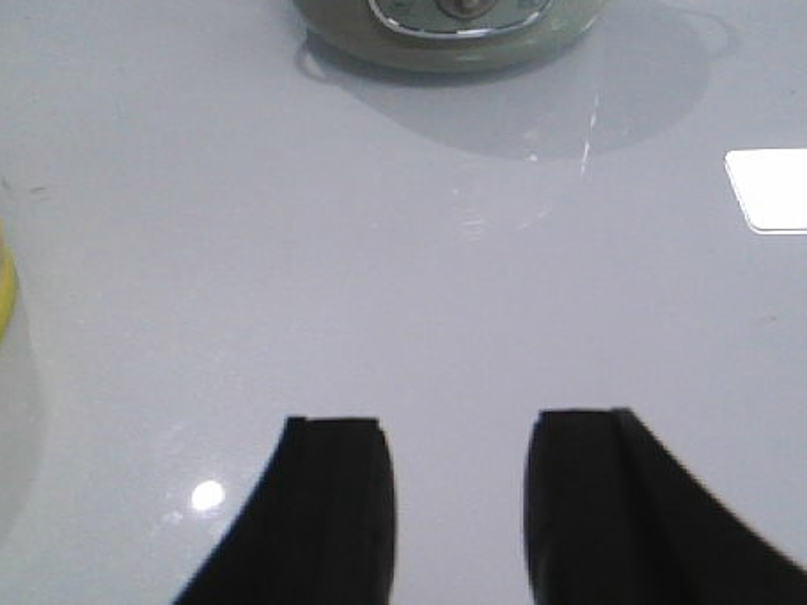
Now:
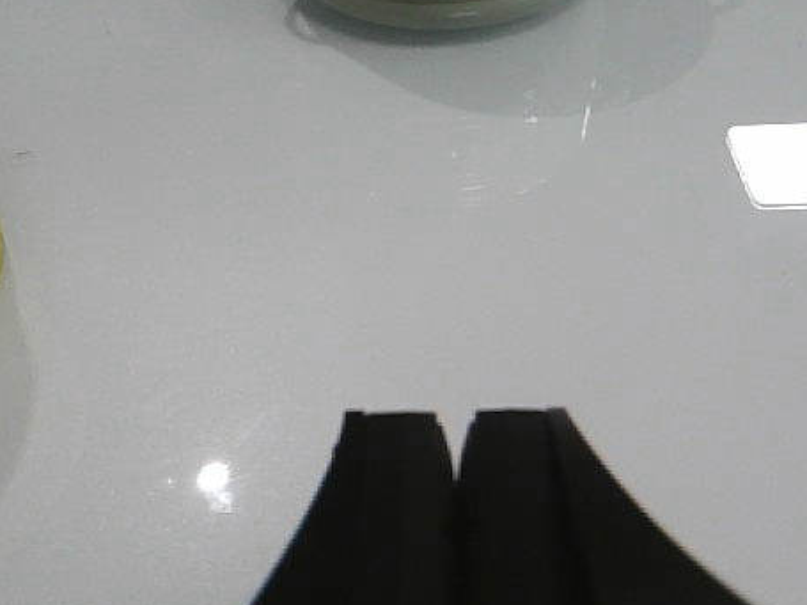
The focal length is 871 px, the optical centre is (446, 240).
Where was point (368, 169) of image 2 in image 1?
[372, 209]
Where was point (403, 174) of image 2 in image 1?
[406, 215]
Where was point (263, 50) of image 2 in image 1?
[272, 89]
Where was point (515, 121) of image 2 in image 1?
[516, 164]
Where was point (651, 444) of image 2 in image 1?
hidden
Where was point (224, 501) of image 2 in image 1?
hidden
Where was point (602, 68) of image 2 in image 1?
[601, 112]
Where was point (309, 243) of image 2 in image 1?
[314, 283]
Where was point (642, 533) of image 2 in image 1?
on the gripper
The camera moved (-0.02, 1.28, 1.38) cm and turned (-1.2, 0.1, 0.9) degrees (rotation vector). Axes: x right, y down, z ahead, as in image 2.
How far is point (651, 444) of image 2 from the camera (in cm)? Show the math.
In image 1: hidden, so can't triangulate
Depth by eye ≈ 36.7 cm
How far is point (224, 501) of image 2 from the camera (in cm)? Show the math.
In image 1: hidden, so can't triangulate
Depth by eye ≈ 35.4 cm
